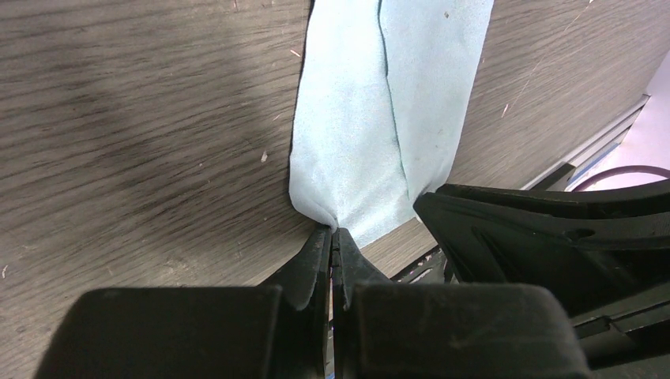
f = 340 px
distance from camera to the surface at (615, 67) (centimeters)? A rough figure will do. 29 cm
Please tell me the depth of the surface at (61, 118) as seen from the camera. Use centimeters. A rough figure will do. 7 cm
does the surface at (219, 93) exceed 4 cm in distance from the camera yes
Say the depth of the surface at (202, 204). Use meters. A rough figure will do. 0.10 m
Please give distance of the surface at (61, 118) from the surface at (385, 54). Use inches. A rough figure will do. 4 in
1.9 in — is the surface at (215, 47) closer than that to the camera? no
